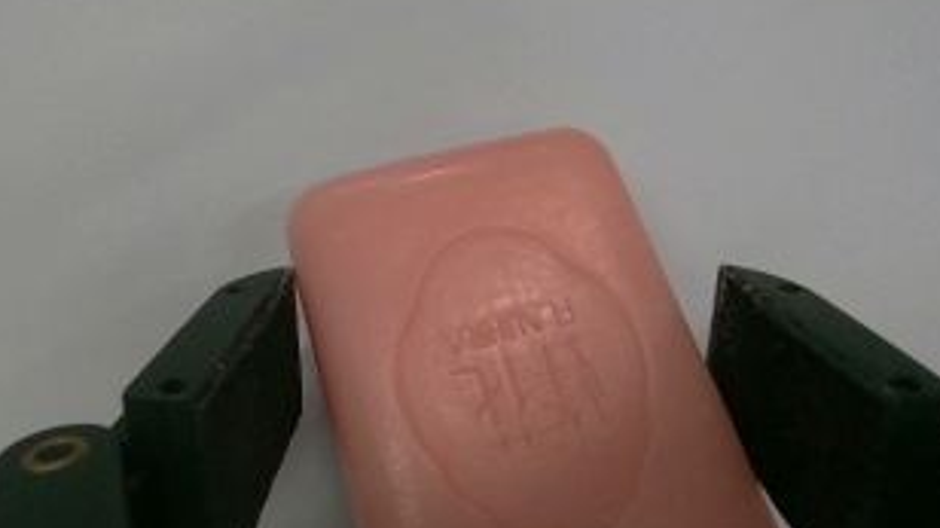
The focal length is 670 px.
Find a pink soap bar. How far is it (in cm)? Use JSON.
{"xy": [563, 520], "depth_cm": 8.2}
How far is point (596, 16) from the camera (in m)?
0.146
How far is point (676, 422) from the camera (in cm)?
8.7
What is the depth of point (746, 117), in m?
0.138
